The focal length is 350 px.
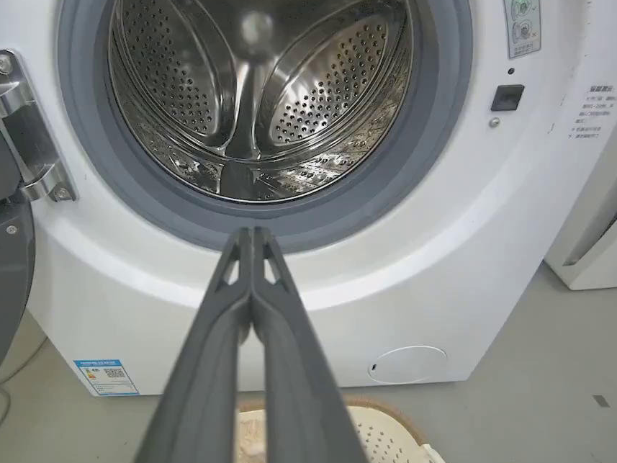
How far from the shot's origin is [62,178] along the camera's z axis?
0.306m

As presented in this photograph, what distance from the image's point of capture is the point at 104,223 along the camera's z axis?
35.1cm

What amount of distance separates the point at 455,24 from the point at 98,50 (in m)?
0.279

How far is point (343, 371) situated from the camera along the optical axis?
55.0 cm

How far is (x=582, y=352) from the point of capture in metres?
0.694

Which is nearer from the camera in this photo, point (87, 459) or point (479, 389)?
point (87, 459)

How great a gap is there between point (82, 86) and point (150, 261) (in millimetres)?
203

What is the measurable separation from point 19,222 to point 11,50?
14.0 centimetres

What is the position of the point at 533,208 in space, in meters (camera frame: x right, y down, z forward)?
(0.220, -0.023, 0.378)

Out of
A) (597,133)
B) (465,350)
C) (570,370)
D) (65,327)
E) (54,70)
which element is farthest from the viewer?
(570,370)

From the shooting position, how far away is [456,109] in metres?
0.319

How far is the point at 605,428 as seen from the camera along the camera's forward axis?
591 millimetres

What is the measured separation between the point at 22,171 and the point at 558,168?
494 millimetres

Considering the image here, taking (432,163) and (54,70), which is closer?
(54,70)

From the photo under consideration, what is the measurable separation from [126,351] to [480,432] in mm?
542

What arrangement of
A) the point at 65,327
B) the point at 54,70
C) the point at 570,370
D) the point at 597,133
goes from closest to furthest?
the point at 54,70
the point at 597,133
the point at 65,327
the point at 570,370

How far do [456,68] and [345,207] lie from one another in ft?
0.546

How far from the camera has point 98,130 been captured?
28.8cm

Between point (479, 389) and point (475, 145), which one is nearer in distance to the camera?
point (475, 145)

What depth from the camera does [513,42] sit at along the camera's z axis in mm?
291

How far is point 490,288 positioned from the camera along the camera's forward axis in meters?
0.455

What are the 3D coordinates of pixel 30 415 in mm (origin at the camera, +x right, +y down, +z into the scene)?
(-471, 316, 540)

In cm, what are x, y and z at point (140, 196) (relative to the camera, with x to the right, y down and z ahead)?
(-16.9, -3.5, 33.5)
